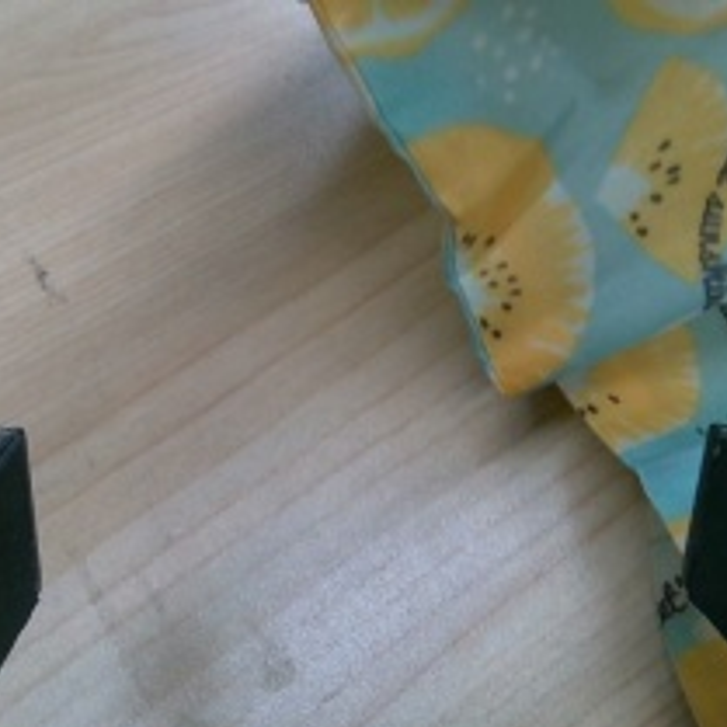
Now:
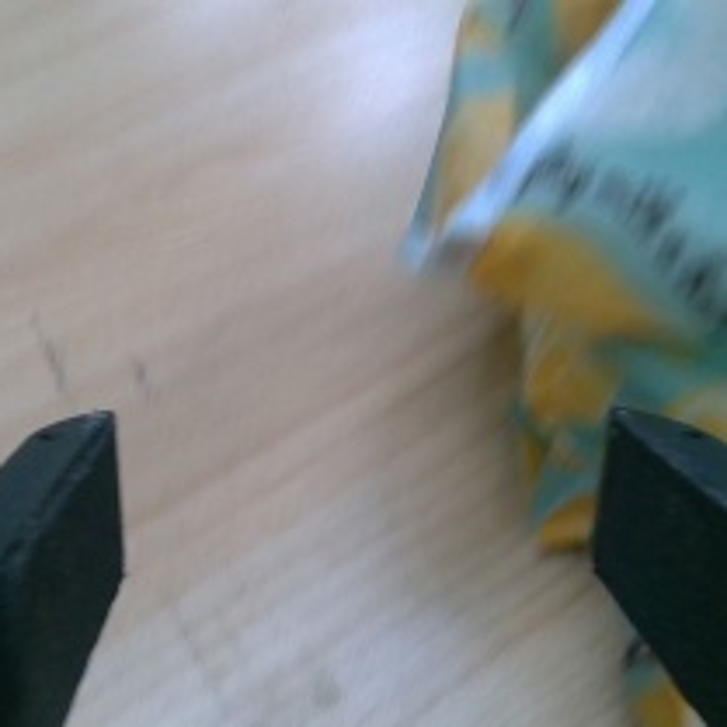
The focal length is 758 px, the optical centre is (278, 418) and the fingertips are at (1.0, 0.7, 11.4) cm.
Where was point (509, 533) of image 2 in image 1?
[512, 453]
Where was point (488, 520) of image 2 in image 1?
[484, 436]
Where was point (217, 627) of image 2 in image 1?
[136, 590]
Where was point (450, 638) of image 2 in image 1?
[437, 592]
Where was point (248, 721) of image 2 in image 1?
[177, 708]
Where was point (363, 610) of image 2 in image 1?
[323, 561]
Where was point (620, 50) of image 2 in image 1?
out of view
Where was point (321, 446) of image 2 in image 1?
[269, 354]
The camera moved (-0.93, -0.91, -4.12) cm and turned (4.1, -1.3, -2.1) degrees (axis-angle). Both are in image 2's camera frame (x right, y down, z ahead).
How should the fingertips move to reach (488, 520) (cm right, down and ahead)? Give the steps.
Match in image 1: (484, 436)
Lens distortion: small
Corrected for the turn = (484, 436) rotated by (-4.1, 1.3, 2.1) degrees = (502, 499)
Disparity in y = 499 - 520 = -21 px
Pixels from centre = 499 - 418 = 81 px
Depth = (focal length × move down - pixels from centre × move ahead) / disparity = (758 × (-0.91) - 81 × (-4.12)) / (-21) = (-689.78 - (-333.72)) / (-21) = -356.06 / (-21) = 17.0 cm
Right of the camera = (x - centre x) × depth / focal length = (488 - 278) × 17.0 / 758 = 4.7 cm
Down from the camera = (y - centre y) × depth / focal length = (520 - 418) × 17.0 / 758 = 2.3 cm
From the fingertips = (right, down, depth) - fingertips = (4.7, 2.3, 17.0) - (1.0, 0.7, 11.4) = (3.7, 1.6, 5.6) cm
Between the fingers? no
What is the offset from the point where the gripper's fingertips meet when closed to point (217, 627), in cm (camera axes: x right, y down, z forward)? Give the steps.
Match in image 1: (136, 590)
Lens distortion: small
Corrected for the turn = (136, 590) rotated by (-4.1, 1.3, 2.1) degrees = (144, 642)
Disparity in x = 144 - 217 = -73 px
Pixels from centre = 144 - 278 = -134 px
Depth = (focal length × move right - pixels from centre × move ahead) / disparity = (758 × (-0.93) - (-134) × (-4.12)) / (-73) = (-704.94 - 552.08) / (-73) = -1257.02 / (-73) = 17.2 cm
Right of the camera = (x - centre x) × depth / focal length = (217 - 278) × 17.2 / 758 = -1.4 cm
Down from the camera = (y - centre y) × depth / focal length = (627 - 418) × 17.2 / 758 = 4.7 cm
From the fingertips = (right, down, depth) - fingertips = (-1.4, 4.7, 17.2) - (1.0, 0.7, 11.4) = (-2.4, 4.0, 5.8) cm
Between the fingers? no
